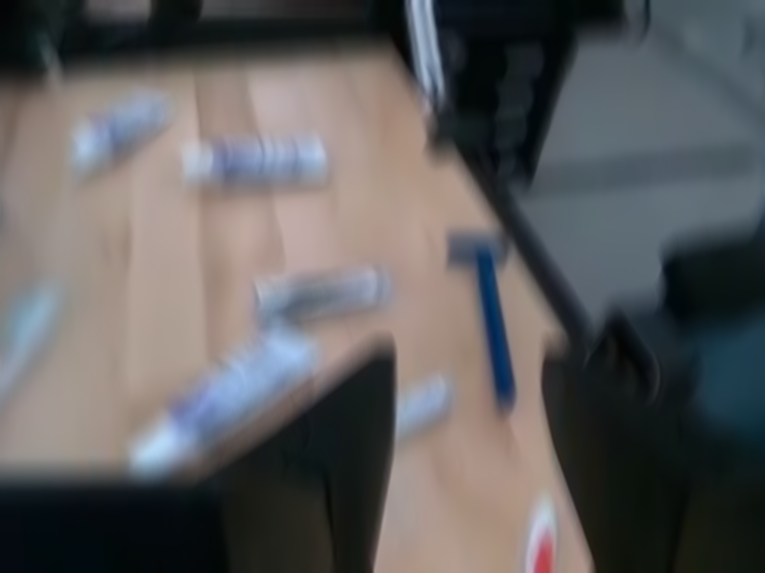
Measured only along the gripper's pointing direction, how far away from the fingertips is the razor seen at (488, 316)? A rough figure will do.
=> 7 inches.
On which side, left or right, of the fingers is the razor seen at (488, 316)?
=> Right.
